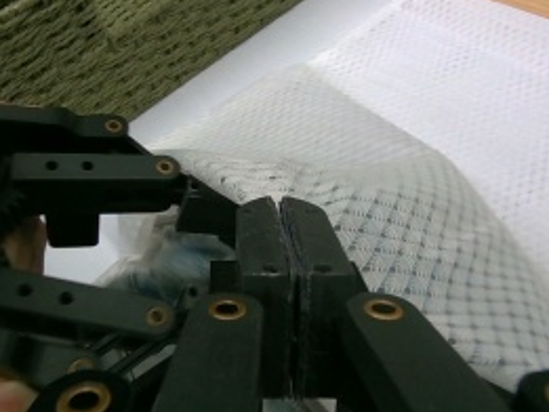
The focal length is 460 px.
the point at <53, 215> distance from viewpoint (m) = 0.128
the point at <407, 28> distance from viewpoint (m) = 0.385
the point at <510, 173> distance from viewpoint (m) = 0.297
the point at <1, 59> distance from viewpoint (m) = 0.264
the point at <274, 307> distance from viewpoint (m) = 0.100
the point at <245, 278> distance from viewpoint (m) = 0.099
